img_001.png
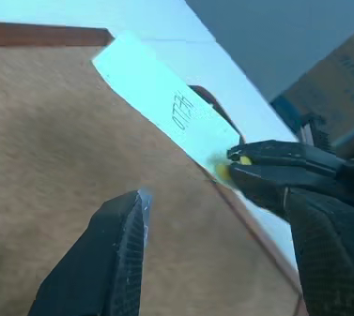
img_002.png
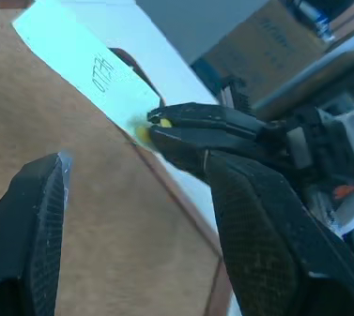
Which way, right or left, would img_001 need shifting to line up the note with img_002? left
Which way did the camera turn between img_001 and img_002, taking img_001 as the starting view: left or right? right
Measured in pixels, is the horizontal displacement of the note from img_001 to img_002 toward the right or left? left
